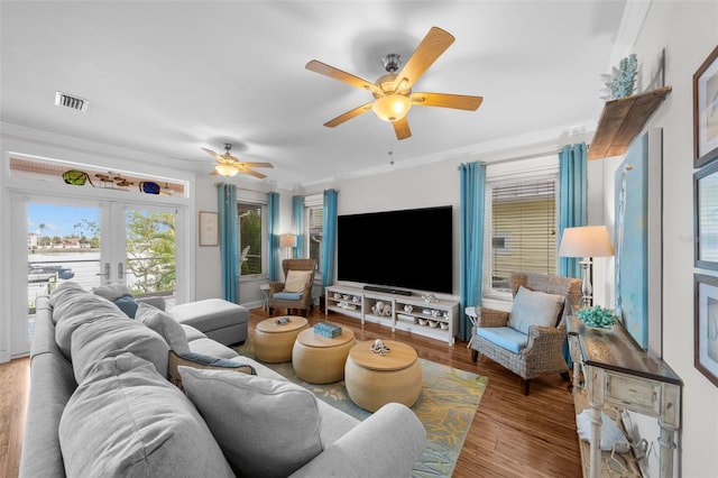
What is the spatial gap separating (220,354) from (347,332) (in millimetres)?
1129

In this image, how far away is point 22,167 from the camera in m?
3.15

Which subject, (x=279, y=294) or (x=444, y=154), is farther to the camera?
(x=279, y=294)

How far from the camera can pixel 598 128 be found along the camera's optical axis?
5.23 ft

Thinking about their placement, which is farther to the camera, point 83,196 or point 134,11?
point 83,196

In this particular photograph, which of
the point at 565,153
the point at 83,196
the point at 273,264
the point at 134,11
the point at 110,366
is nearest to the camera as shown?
the point at 110,366

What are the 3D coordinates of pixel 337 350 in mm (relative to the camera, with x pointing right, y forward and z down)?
(-193, 2459, 985)

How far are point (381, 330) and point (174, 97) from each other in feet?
11.9

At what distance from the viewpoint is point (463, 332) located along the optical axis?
3.58m

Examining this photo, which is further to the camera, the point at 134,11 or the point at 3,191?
the point at 3,191

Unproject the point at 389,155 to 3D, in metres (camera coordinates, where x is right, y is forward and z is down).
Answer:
(0.44, 4.02, -1.20)

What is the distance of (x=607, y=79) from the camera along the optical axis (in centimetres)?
154

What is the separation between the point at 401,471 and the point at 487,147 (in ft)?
11.5

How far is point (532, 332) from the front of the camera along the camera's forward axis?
240 centimetres

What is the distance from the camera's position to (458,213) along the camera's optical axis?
12.4 ft

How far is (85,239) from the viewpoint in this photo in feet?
11.7

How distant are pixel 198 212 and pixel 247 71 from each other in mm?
3157

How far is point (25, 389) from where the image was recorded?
8.07 ft

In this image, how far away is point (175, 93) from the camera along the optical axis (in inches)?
93.1

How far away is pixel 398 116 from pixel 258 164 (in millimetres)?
2180

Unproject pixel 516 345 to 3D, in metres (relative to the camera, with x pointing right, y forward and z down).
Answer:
(1.38, 2.45, 0.93)

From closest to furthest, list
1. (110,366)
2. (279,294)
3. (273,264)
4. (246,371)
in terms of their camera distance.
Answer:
(110,366) < (246,371) < (279,294) < (273,264)

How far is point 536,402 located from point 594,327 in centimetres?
104
